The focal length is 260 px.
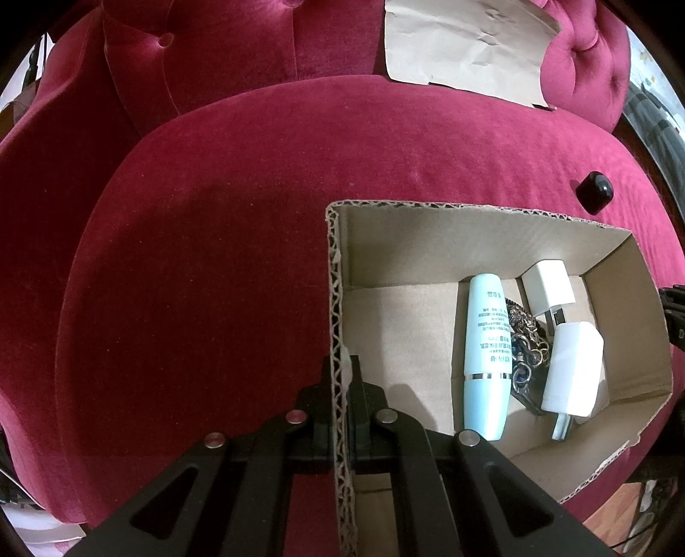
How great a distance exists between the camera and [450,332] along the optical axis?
138 mm

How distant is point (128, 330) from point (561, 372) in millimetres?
276

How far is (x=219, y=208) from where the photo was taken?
0.577 feet

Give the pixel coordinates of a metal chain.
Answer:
[528, 342]

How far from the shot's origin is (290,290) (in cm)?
15.0

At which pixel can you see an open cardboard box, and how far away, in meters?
(471, 239), 0.108 meters

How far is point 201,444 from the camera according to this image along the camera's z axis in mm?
63

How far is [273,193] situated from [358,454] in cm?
17.4

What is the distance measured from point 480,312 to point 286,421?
10.6 centimetres

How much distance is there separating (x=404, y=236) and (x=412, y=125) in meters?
0.18

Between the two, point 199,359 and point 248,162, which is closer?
point 199,359

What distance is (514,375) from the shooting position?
12.0 cm

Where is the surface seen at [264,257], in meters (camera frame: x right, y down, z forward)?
(-0.049, -0.024, 0.159)

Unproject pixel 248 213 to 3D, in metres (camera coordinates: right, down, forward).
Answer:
(-0.067, -0.058, 0.172)

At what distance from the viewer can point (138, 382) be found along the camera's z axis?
5.06 inches

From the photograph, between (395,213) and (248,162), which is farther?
(248,162)

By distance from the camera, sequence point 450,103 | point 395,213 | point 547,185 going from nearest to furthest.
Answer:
point 395,213 < point 547,185 < point 450,103

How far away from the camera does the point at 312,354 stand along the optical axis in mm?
136

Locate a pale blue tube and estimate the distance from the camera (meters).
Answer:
[488,355], 0.112 meters

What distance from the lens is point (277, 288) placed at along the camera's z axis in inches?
5.92

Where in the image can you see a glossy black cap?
(594, 192)

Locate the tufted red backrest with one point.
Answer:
(213, 51)
